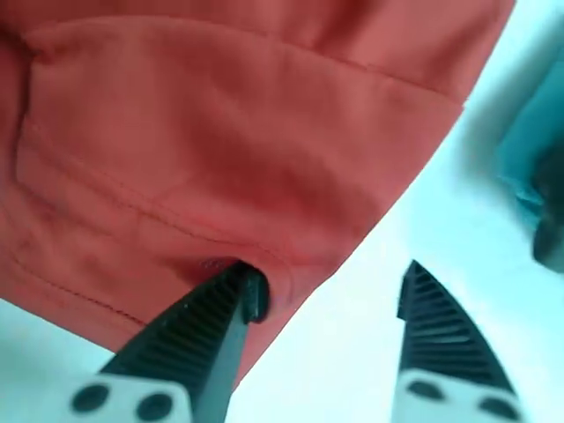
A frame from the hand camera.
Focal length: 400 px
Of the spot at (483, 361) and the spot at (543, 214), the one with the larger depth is the spot at (543, 214).
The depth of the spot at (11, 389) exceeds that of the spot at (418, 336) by 6.1 centimeters.
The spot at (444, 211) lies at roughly 16.1 centimeters from the camera.
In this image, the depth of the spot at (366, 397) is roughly 17.6 centimeters.
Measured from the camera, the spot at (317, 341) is 16.7 centimeters away.
